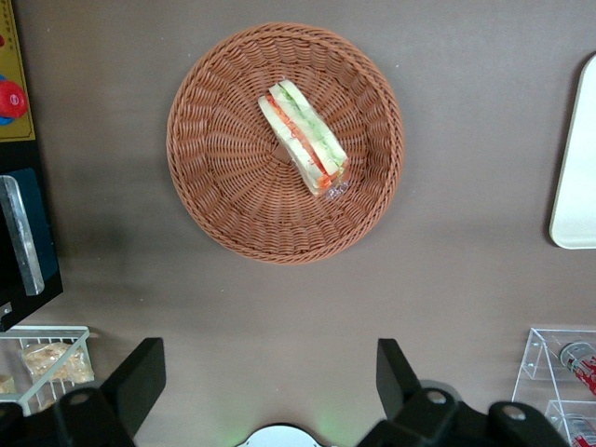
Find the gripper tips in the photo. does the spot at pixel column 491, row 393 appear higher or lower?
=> lower
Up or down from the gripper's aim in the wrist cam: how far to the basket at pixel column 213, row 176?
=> 0.067 m up
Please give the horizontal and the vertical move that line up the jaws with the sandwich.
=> 0.019 m right, then 0.111 m up
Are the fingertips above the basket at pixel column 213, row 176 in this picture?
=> no
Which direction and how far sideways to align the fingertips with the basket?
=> 0.107 m left
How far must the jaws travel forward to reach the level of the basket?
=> 0.357 m
